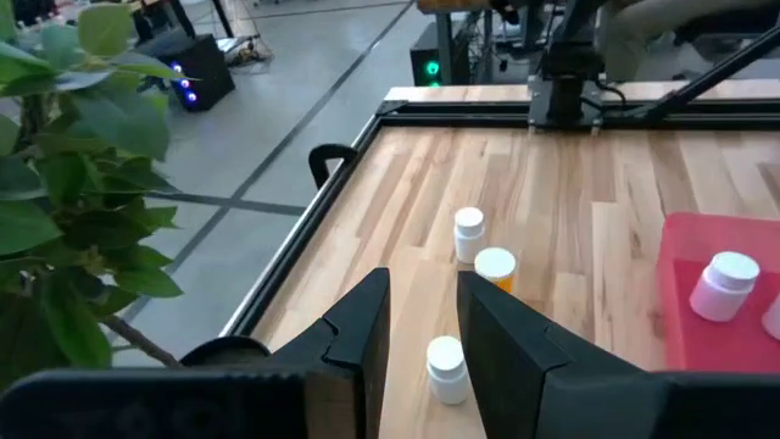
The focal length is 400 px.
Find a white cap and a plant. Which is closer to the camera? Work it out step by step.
White cap: at (494, 262), depth ≈ 44.8 cm
Plant: at (85, 142), depth ≈ 15.9 cm
Comparison: 15.9 < 44.8
Answer: plant
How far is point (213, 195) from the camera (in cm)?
240.1
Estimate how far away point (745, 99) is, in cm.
66.9
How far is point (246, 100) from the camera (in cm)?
343.3
